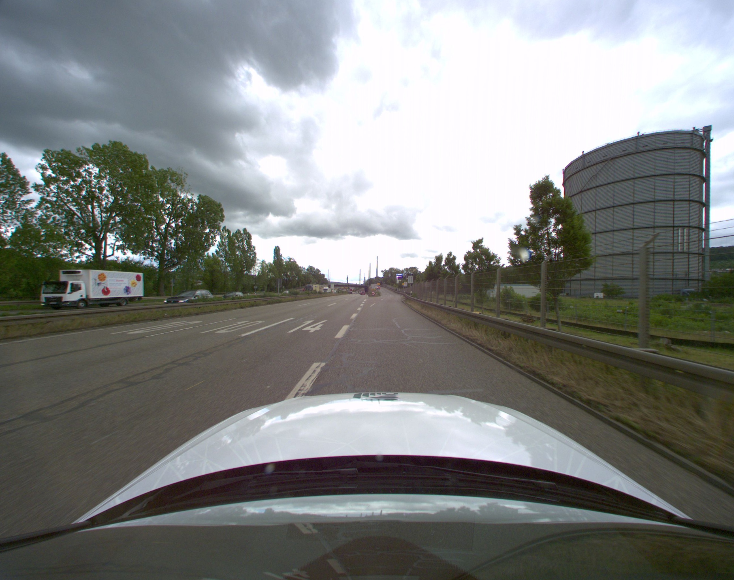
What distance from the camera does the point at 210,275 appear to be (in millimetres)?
67938

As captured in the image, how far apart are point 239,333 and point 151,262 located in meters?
50.2

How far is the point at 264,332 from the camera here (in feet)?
32.7

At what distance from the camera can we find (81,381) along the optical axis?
4569 millimetres

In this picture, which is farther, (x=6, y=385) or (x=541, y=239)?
(x=541, y=239)

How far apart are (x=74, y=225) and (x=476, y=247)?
48.5 metres

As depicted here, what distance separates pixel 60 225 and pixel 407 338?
51273mm

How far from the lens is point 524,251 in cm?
1062

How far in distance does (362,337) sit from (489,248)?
13144 millimetres

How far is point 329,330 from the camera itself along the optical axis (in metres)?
10.2

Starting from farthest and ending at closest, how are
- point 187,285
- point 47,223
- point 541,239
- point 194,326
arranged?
1. point 187,285
2. point 47,223
3. point 194,326
4. point 541,239

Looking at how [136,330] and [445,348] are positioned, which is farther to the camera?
[136,330]

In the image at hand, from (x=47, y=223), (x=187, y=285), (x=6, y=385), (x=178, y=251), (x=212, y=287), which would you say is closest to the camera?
(x=6, y=385)

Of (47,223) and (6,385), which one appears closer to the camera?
(6,385)

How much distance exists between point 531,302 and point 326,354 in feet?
18.2

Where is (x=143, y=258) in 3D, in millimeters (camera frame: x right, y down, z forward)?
(-40402, -5133, 48547)

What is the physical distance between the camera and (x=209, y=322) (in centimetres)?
1339

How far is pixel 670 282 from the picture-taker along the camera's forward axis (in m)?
3.87

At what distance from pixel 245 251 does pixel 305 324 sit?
76.0 metres

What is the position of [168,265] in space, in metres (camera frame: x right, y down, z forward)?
(-37.47, -4.13, 50.62)

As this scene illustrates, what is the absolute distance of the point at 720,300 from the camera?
3318 millimetres

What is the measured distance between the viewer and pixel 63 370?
17.3 ft

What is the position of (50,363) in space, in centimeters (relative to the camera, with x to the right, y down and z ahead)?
(-680, 157, 580)
